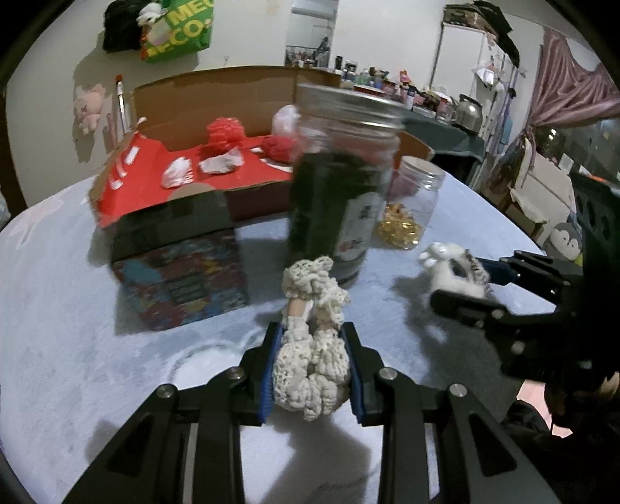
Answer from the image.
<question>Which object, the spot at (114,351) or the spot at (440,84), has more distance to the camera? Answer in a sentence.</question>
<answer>Of the spot at (114,351) and the spot at (440,84), the one farther from the camera is the spot at (440,84).</answer>
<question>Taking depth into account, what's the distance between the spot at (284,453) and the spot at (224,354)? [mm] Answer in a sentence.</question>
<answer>The Euclidean distance from the spot at (284,453) to the spot at (224,354) measures 65 mm.</answer>
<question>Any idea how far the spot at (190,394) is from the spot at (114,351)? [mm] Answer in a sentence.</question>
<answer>The spot at (190,394) and the spot at (114,351) are 92 mm apart.</answer>
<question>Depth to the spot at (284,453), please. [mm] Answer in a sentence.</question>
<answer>Along the camera's viewing axis, the spot at (284,453) is 91 mm out.</answer>
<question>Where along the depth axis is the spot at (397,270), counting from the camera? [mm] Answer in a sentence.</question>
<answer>In this image, the depth of the spot at (397,270) is roughly 186 mm.</answer>
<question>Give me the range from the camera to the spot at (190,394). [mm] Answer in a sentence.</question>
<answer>The camera is separated from the spot at (190,394) by 68 mm.</answer>
